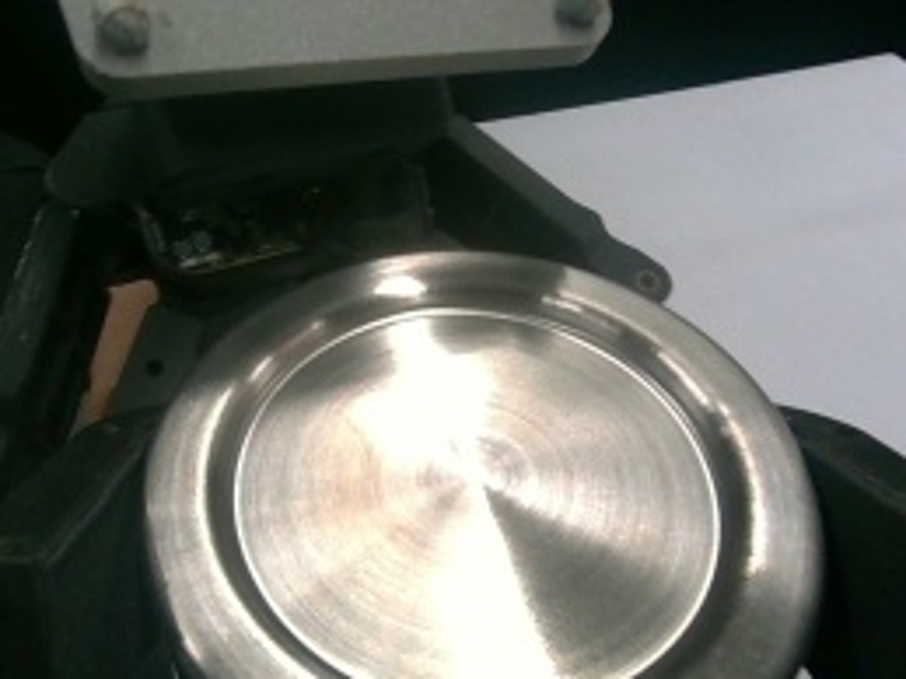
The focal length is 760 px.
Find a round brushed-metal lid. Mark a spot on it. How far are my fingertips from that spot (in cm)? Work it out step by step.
Where the fingertips would meet: pixel (450, 449), depth ≈ 11.2 cm
Round brushed-metal lid: pixel (480, 502), depth ≈ 7.6 cm
Forward = object depth - fingertip depth = 7.6 - 11.2 = -3.6 cm
Right of the fingertips ≈ 0.0 cm
Down from the fingertips ≈ 0.3 cm
Straight-line distance = √(forward² + right² + down²) = √((-3.6)² + 0.0² + 0.3²) = 3.6 cm
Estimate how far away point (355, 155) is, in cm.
11.4
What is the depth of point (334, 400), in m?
0.082
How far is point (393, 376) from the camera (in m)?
0.084
